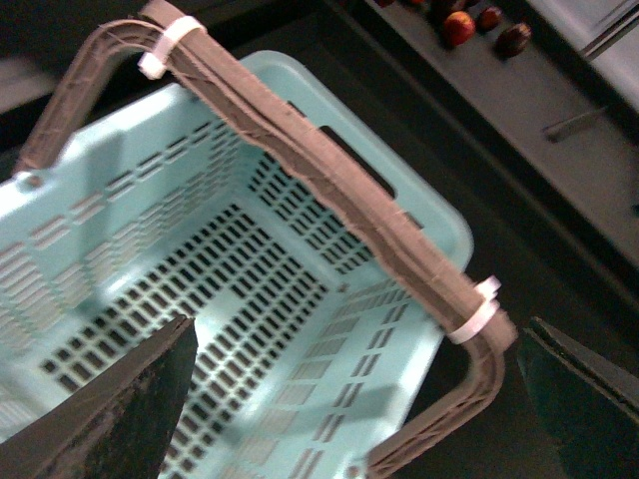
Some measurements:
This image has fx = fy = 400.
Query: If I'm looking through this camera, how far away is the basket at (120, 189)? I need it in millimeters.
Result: Roughly 310 mm.
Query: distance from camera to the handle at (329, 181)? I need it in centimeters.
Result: About 19.9 cm.
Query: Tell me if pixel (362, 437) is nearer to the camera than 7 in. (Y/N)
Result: N.
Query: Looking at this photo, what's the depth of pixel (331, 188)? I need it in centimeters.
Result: Depth: 20.0 cm.
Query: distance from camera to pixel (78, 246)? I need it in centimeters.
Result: I'd say 32.0 cm.
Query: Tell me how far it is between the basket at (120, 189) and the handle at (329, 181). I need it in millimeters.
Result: About 196 mm, straight-line.
